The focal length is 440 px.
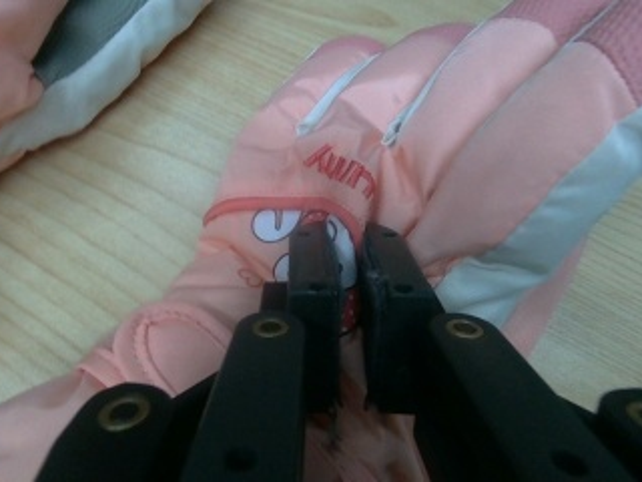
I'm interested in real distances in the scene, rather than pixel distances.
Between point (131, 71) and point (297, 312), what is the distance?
11.0 centimetres

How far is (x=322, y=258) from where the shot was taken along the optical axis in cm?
8.7

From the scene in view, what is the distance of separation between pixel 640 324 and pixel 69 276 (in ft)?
0.571

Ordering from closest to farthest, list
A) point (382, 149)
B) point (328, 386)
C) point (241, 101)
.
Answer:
point (328, 386)
point (382, 149)
point (241, 101)

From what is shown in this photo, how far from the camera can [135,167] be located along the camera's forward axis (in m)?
0.140

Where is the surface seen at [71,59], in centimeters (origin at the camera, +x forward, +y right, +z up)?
(12.6, -7.5, 5.4)

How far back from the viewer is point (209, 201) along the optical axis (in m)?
0.138

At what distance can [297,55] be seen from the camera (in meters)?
0.166

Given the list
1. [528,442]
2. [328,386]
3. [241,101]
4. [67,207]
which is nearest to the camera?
[528,442]

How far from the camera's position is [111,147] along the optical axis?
142 mm

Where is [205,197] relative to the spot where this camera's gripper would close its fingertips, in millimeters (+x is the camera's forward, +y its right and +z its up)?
(26, -40, 20)

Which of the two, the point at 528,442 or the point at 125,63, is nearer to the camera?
the point at 528,442

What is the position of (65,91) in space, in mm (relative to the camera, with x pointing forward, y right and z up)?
(126, -77, 45)

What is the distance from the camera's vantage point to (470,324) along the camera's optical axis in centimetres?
7.3

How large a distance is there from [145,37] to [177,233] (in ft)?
0.213

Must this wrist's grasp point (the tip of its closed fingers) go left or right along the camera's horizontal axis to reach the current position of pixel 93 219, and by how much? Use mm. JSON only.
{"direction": "left", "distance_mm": 73}

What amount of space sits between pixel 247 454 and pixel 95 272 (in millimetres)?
98

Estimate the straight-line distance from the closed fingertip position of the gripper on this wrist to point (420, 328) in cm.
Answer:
4.0

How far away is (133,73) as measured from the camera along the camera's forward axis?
0.141 meters

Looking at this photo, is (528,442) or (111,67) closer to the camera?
(528,442)

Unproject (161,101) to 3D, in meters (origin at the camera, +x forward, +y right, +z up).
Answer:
(0.151, -0.056, 0.049)

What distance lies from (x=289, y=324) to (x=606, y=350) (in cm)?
11.2

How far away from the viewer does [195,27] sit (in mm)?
166

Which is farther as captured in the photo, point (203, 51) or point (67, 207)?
point (203, 51)

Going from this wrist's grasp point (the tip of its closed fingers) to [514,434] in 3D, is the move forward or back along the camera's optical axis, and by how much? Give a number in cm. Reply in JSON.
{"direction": "back", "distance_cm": 6.3}

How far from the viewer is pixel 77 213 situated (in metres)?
0.131
